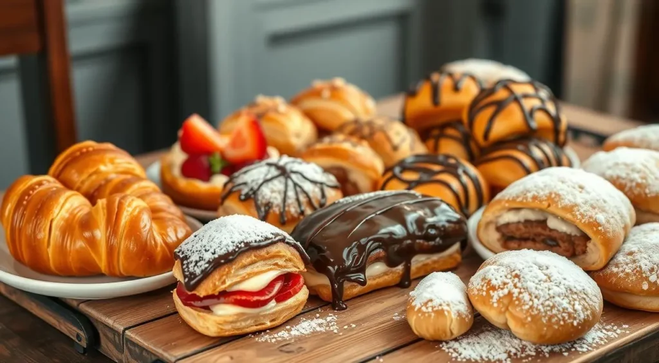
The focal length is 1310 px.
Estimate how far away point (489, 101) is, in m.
1.052
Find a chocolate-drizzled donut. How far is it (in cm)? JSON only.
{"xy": [440, 180], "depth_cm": 97.6}
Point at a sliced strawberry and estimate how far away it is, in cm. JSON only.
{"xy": [199, 137], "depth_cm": 103.3}
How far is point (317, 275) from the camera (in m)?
0.870
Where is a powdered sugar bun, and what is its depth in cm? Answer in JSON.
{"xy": [564, 212], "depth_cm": 87.7}
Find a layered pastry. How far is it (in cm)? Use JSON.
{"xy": [378, 242], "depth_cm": 87.4}
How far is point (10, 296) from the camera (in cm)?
92.0
